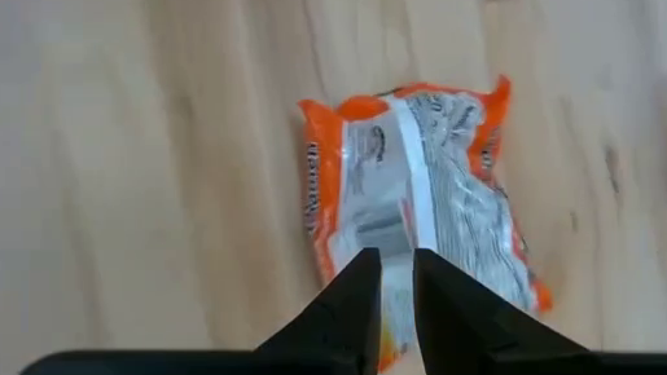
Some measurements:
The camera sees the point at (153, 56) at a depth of 221 mm.
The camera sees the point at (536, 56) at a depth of 264 mm.
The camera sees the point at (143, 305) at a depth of 216 mm.
